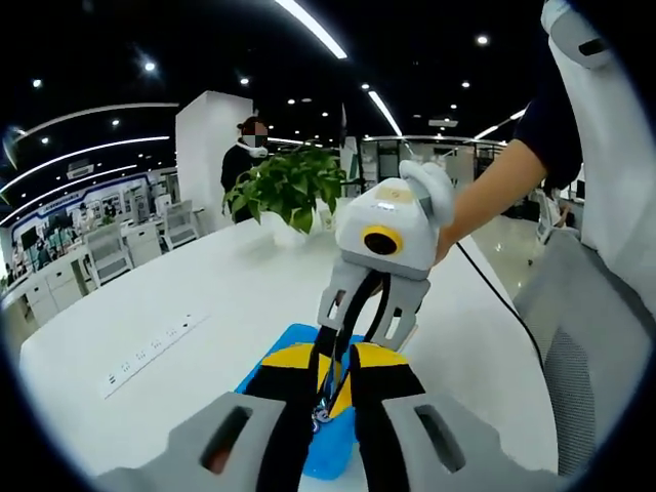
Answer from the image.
* **deeper of the point at 494,275 and the point at 388,141:** point at 388,141
* **the point at 404,269 distance from viewpoint (centimeters):** 16
* **straight-line distance the point at 196,128 to the point at 494,275 (centimeters):** 366
* **the point at 442,325 / the point at 169,352 distance (centimeters):** 45
* **the point at 196,128 depth value (centimeters):** 242
* **distance from camera to the point at 169,352 (centimeters):** 25
* **the point at 442,325 z distance from camera (centimeters):** 30
* **the point at 404,269 to the point at 202,331 dist (centimeters):** 35
